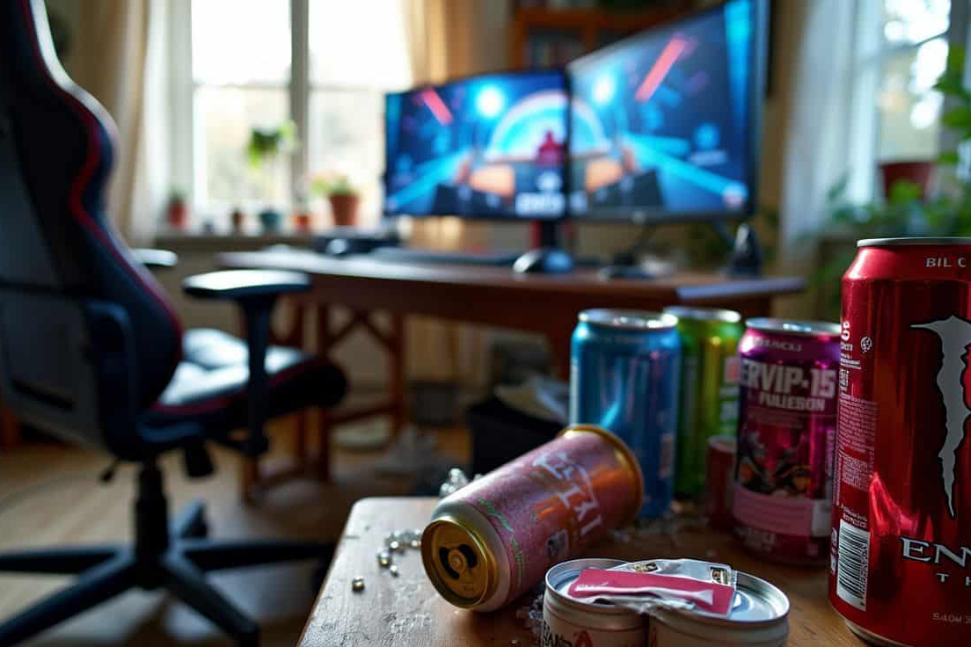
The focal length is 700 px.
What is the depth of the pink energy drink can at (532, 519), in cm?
41.6
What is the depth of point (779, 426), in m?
0.456
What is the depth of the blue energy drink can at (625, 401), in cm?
54.9
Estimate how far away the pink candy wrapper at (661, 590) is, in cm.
33.3
